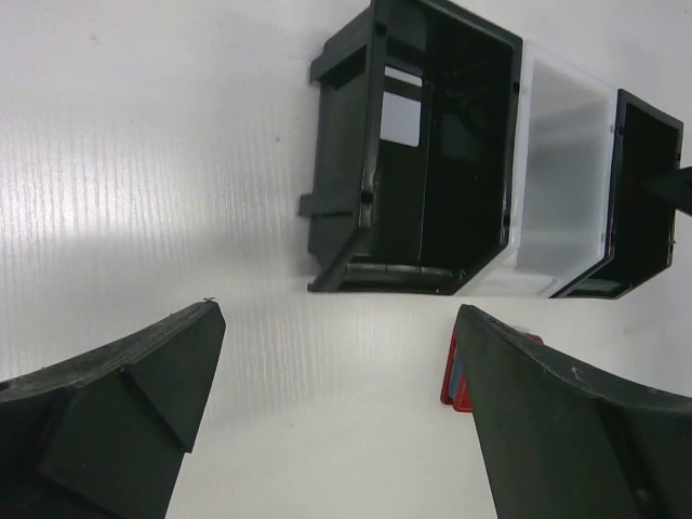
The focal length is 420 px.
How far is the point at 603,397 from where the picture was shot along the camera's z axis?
0.224 feet

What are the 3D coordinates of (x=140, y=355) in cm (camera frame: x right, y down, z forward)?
(-4.6, 2.1, 9.4)

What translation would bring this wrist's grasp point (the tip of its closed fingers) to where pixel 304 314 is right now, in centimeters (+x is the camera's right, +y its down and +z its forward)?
(-2.5, 2.0, 14.8)

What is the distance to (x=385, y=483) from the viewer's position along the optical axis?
341mm

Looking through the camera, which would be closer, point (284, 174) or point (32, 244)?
point (32, 244)

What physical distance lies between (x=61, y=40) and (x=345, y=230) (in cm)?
17.9

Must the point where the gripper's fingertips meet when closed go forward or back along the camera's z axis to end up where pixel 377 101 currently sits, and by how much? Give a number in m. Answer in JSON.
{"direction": "forward", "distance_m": 0.077}

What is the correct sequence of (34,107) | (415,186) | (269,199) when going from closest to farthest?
(34,107)
(269,199)
(415,186)

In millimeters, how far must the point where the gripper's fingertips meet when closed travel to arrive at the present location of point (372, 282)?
128

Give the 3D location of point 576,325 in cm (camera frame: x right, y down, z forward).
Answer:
(25.6, 7.0, 46.4)

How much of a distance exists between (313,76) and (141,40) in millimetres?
105

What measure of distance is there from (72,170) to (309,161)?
0.140 metres

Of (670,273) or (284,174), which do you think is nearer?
(284,174)

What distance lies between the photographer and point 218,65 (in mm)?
260

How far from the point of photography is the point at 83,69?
0.226 meters

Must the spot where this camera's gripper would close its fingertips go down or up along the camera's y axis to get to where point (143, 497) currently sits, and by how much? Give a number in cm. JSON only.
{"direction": "down", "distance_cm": 3.8}

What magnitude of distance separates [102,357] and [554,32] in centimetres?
48.7

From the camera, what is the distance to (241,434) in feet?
0.915

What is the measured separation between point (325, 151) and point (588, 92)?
0.747ft

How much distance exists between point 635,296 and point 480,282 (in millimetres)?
338

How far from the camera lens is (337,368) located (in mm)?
312

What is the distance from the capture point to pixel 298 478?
0.989 ft

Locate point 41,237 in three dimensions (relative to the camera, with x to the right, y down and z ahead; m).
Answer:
(-0.159, -0.013, 0.220)

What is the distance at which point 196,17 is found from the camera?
252 mm

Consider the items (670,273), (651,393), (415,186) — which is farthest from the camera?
(670,273)

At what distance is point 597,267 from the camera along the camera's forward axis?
35.5 centimetres

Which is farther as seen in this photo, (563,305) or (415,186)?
(563,305)
